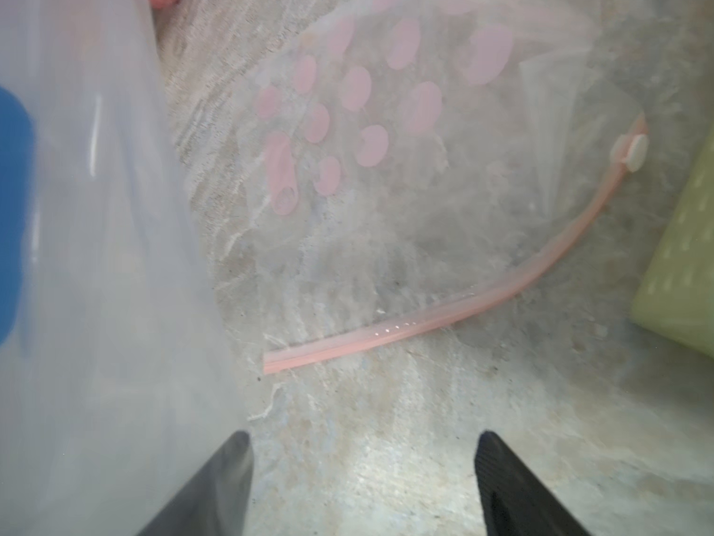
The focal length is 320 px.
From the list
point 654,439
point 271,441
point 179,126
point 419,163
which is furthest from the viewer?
point 179,126

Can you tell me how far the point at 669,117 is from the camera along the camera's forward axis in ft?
0.50

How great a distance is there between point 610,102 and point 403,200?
0.392ft

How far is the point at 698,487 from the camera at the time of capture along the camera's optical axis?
0.437ft

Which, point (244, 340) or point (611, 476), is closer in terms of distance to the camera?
point (611, 476)

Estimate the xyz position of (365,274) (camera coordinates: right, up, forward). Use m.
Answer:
(0.006, -0.004, 0.207)

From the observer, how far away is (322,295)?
0.716 ft

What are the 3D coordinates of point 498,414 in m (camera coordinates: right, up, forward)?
(0.076, -0.073, 0.167)

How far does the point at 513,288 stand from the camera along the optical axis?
0.17 m

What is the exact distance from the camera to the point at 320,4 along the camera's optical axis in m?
0.25

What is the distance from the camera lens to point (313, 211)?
229 millimetres

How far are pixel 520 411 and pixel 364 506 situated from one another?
10.7 centimetres

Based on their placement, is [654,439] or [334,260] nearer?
[654,439]

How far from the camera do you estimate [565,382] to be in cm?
15.7

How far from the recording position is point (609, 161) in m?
0.16

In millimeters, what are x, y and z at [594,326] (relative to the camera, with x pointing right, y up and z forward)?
(119, -27, 155)

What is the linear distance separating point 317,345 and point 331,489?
8.3 cm

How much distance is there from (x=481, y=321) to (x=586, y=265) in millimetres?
59

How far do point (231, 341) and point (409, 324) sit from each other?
5.46 inches

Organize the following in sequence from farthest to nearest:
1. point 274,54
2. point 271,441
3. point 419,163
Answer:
point 274,54 → point 271,441 → point 419,163

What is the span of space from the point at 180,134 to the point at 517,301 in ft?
1.01

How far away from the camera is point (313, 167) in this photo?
0.762 feet

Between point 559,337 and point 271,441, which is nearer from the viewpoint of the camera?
point 559,337
